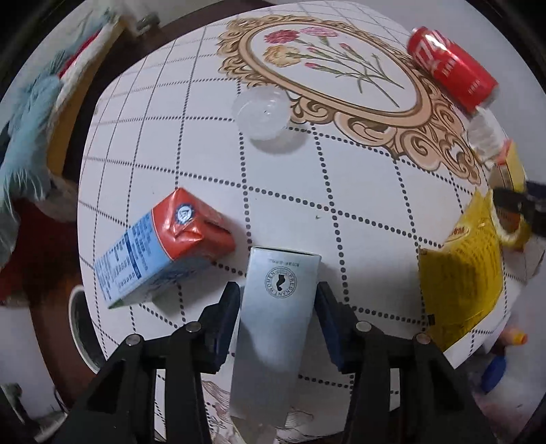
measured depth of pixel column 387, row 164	115 mm
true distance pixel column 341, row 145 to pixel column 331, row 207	43 mm
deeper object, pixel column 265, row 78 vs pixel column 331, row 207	pixel column 265, row 78
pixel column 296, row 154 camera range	124 mm
